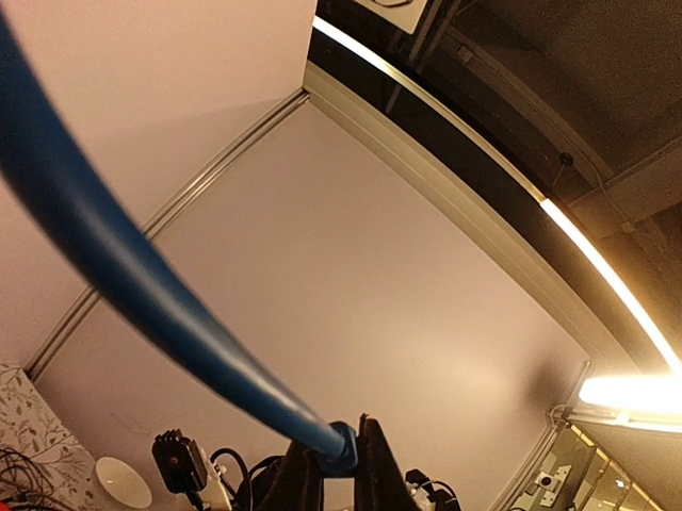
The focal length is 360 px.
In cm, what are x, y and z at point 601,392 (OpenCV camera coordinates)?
(54.9, 29.5, 57.8)

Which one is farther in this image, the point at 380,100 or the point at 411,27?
the point at 380,100

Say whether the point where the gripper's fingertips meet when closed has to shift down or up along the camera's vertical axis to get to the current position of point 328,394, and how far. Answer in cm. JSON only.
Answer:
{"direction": "down", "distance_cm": 24.3}

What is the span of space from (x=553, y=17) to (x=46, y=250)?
2590 mm

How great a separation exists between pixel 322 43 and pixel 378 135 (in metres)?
0.92

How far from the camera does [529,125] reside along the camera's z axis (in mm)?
2101

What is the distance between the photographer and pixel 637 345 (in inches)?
89.31

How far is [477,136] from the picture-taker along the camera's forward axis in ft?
6.23

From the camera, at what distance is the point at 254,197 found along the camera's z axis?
0.80 meters

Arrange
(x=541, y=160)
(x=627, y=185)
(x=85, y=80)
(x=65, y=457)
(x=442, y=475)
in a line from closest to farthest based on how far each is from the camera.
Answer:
(x=85, y=80) < (x=65, y=457) < (x=442, y=475) < (x=627, y=185) < (x=541, y=160)

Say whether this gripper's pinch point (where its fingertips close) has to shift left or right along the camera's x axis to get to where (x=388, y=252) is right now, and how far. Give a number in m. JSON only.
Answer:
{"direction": "right", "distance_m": 0.113}

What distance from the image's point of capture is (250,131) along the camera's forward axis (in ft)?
2.62

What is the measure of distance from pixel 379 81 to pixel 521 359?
230.0 centimetres

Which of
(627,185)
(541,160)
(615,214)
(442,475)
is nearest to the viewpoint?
(442,475)

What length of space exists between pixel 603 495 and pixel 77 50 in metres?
5.52

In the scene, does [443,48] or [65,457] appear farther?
[443,48]

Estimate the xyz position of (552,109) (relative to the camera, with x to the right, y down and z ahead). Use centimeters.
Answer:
(132.7, -87.4, 185.9)

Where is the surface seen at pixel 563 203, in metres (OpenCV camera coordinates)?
(1.312, -0.271, 1.825)

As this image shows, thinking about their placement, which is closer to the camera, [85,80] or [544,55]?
[85,80]

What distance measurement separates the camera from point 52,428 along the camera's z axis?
19.27 inches

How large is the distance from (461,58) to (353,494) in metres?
2.35

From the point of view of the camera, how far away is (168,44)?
41.2cm

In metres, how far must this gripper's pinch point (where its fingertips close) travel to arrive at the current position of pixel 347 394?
0.66

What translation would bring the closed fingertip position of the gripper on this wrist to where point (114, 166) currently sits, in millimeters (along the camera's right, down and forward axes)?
(-360, -187, 405)

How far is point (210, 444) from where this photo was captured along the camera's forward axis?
0.64 meters

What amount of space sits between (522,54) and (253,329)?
2.37 meters

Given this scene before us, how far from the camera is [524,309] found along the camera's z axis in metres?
0.82
